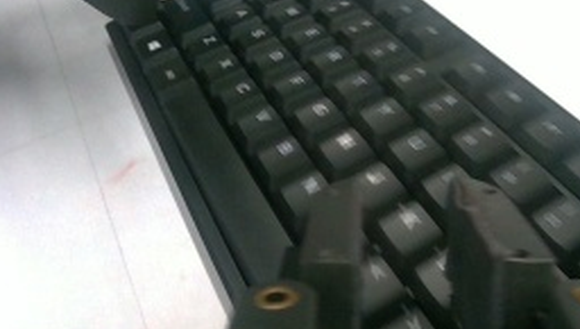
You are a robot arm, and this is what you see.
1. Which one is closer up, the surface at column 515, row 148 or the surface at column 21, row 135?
surface at column 515, row 148
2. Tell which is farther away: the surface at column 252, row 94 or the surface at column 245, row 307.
surface at column 252, row 94
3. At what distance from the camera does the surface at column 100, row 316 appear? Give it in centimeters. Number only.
16.4
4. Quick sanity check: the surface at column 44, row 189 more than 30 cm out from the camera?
No
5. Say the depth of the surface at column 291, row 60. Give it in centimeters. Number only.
20.0
